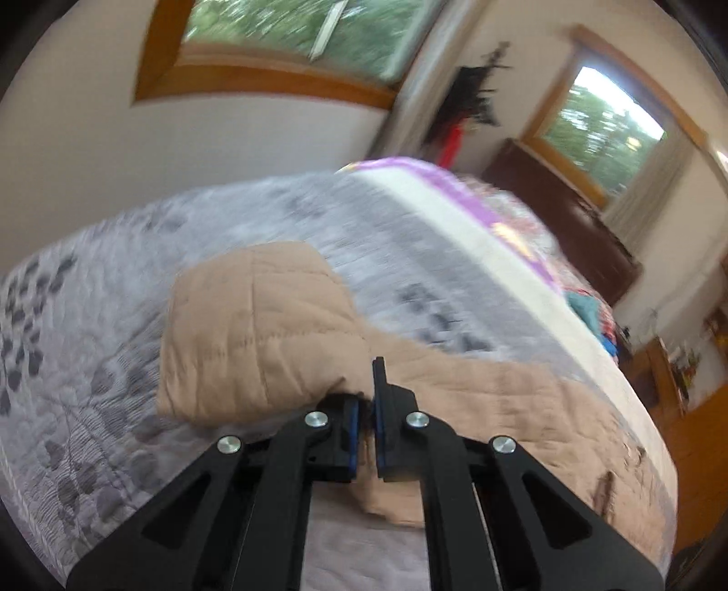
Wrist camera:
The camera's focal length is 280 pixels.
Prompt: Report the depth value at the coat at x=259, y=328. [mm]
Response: Maybe 116 mm.

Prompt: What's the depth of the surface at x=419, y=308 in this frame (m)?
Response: It's roughly 0.306 m from the lens.

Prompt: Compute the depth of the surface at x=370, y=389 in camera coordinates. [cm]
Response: 9.3 cm or so.

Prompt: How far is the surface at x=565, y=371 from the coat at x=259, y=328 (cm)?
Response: Roughly 44.7 cm in a straight line.

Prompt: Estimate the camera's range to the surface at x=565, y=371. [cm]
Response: 35.4 cm from the camera.

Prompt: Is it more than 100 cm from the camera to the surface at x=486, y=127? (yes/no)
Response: Yes.

